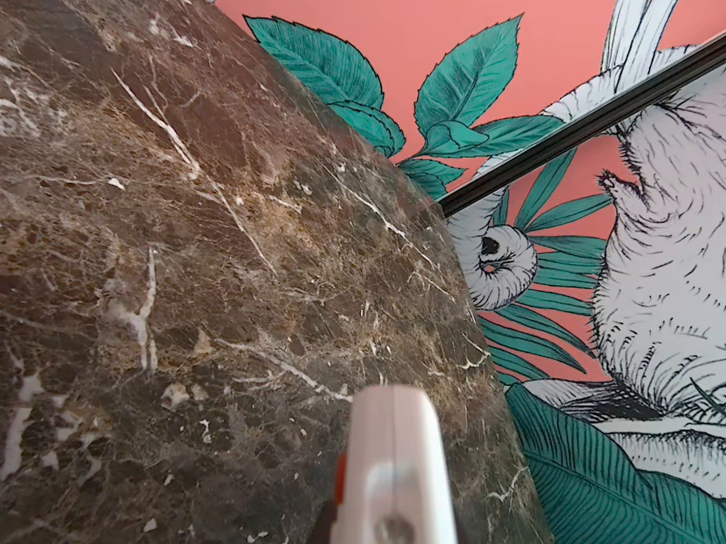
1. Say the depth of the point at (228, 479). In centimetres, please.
25.2
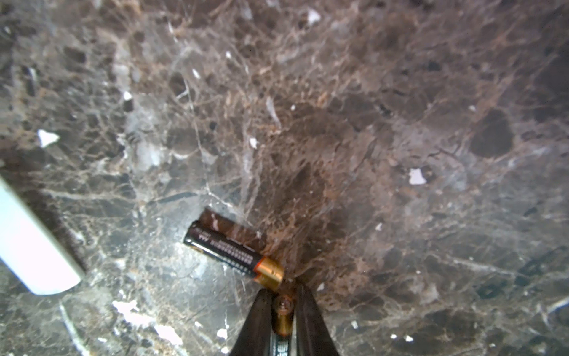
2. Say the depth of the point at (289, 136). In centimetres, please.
7.8
